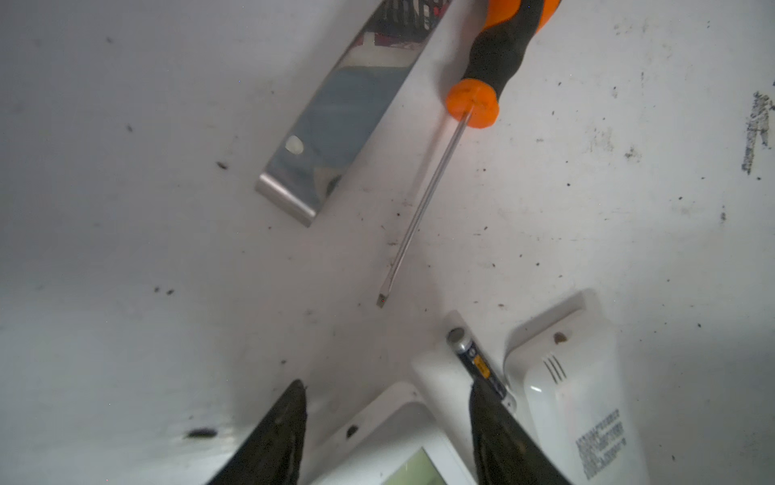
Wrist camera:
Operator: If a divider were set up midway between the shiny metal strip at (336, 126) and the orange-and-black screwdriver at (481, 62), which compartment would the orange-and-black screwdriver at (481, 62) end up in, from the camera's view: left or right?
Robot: Right.
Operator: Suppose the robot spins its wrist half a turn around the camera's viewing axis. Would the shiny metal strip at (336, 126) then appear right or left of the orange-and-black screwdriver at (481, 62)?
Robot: Right.
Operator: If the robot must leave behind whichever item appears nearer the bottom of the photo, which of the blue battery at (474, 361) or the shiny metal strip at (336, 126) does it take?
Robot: The shiny metal strip.
